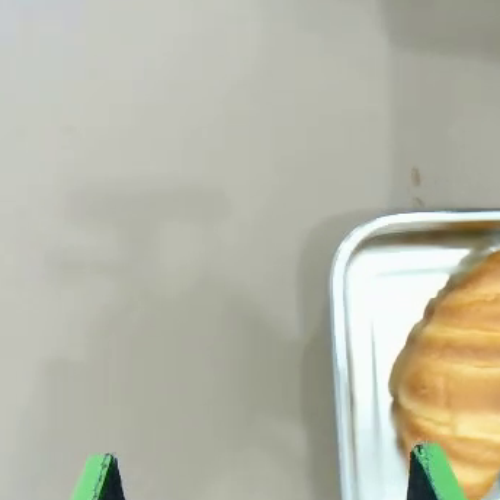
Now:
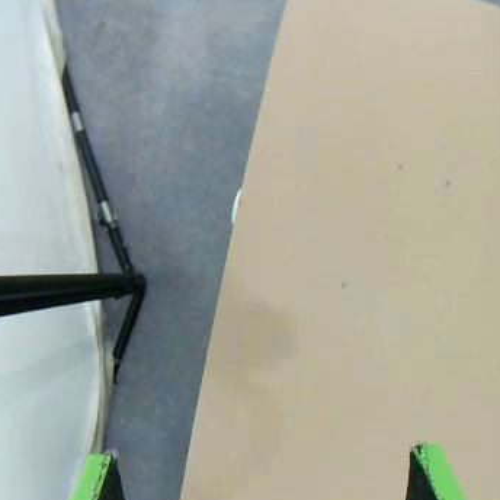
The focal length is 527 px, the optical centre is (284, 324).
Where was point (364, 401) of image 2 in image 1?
[41, 402]
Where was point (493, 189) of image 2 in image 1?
[132, 117]
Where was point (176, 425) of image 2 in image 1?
hidden
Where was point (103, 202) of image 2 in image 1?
hidden
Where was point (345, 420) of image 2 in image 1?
[29, 426]
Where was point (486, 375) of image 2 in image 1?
[172, 347]
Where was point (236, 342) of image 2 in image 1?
out of view
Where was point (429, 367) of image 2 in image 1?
[98, 350]
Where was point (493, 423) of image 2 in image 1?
[201, 406]
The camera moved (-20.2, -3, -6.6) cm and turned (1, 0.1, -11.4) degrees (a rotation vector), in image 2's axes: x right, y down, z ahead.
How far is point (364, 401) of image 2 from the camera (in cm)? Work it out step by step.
In image 1: (41, 402)
Lens distortion: too large to triangulate
Estimated depth ≈ 34.9 cm
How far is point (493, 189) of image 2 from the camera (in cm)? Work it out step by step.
In image 1: (132, 117)
Lens distortion: too large to triangulate
Estimated depth ≈ 33.3 cm
